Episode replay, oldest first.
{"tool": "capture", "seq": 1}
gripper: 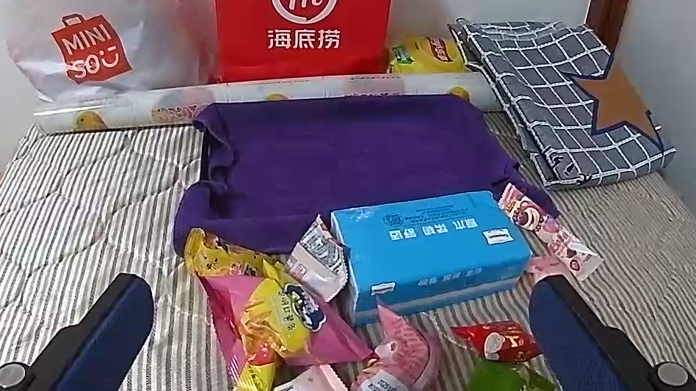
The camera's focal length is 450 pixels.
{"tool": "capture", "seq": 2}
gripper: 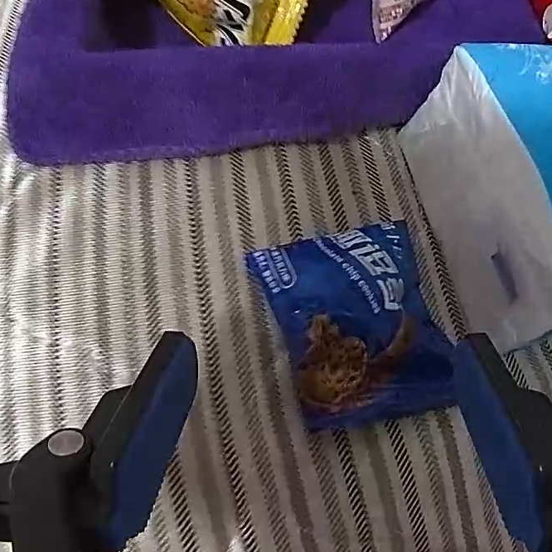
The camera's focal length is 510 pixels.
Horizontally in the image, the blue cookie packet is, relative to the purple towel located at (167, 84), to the right.
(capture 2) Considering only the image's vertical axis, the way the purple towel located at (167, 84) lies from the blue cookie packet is up.
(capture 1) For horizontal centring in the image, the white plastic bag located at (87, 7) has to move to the right.
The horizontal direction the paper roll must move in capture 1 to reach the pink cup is right.
